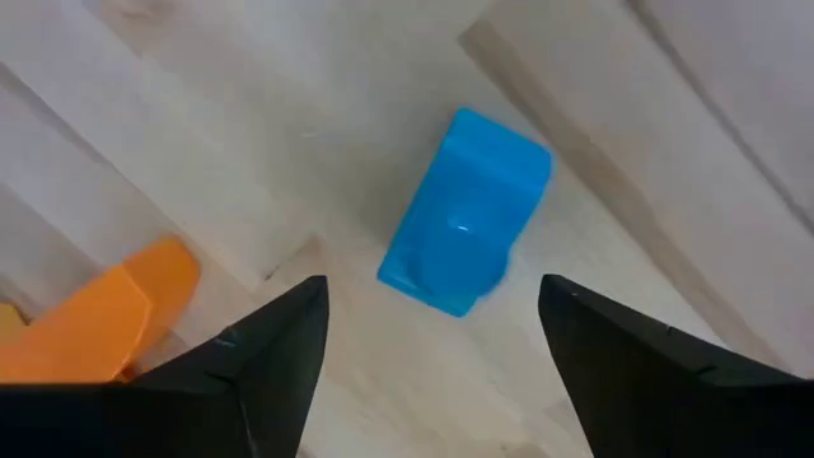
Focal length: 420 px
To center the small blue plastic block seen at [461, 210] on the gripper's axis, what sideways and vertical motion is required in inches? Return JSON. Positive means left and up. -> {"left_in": -0.2, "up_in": 0.7}
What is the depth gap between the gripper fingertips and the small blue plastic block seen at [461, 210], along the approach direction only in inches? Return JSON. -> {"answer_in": 0.6}
